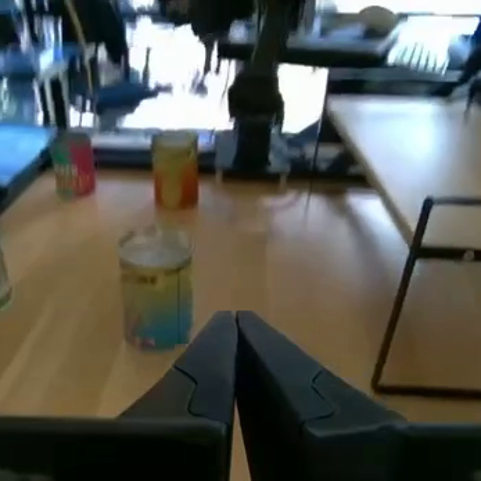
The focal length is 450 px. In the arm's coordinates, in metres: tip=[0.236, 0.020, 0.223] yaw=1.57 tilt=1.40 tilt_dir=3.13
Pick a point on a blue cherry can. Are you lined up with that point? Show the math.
Blue cherry can: pixel (153, 248)
Where the gripper would land if it went straight down: below the image
Error right in the image ≈ -0.039 m
Error up in the image ≈ 0.263 m
Image right, in the arm's axes = (cos(yaw), sin(yaw)) = (cos(1.57), sin(1.57)) = (0.001, 1.000)
Image up, in the arm's axes = (-sin(yaw), cos(yaw)) = (-1.000, 0.001)
Move = error right * image right + error up * image up = -0.039 * (0.001, 1.000) + 0.263 * (-1.000, 0.001) = (-0.263, -0.039) m
Target = tip + move = (0.236, 0.020) + (-0.263, -0.039) = (-0.027, -0.019) m
Length of the move = sqrt((-0.263)^2 + (-0.039)^2) = 0.266 m
Lined up (within 0.02 m)? 0.266 >= 0.02, so no
